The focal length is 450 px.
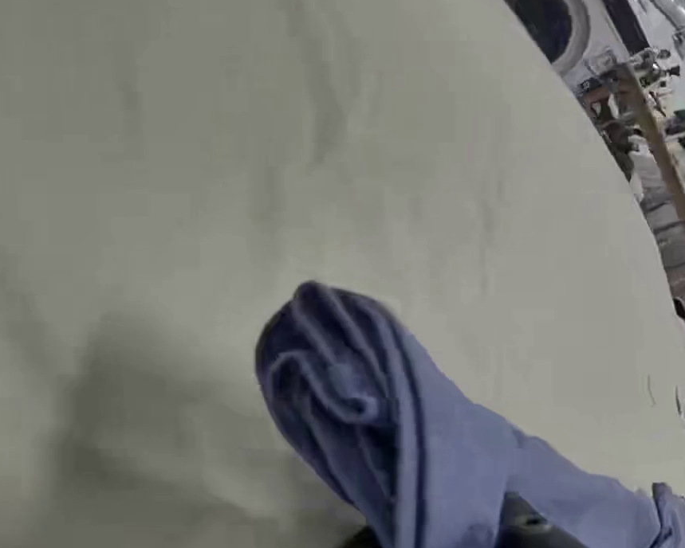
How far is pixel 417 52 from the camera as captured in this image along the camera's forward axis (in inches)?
13.83

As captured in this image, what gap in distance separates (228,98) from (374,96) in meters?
0.12

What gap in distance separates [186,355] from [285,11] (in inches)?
7.87

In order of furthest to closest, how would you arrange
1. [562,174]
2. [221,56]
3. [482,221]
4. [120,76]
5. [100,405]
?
[562,174], [482,221], [221,56], [120,76], [100,405]

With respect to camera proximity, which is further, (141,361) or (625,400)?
(625,400)

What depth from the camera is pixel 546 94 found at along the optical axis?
694 millimetres

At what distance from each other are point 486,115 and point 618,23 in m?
1.25

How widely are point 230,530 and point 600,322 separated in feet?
1.59

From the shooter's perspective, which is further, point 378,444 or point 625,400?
point 625,400

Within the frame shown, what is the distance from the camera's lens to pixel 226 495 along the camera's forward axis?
0.14 meters

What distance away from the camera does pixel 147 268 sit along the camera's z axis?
5.83 inches

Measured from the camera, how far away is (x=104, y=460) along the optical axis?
11.8cm

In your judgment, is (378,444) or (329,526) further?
(329,526)

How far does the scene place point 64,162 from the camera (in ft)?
0.44

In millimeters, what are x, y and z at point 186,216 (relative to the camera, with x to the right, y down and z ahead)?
(-58, -21, 164)

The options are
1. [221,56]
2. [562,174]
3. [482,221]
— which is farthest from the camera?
[562,174]

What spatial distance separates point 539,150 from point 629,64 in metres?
1.23

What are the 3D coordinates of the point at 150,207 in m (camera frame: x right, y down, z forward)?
(-0.069, -0.023, 0.154)

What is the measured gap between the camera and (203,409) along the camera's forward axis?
0.15 meters

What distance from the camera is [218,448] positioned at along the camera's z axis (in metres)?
0.14

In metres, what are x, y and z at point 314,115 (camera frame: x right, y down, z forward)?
(-0.017, -0.083, 0.232)

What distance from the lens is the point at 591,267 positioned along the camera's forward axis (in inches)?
20.50

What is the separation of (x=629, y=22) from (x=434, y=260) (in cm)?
148.3
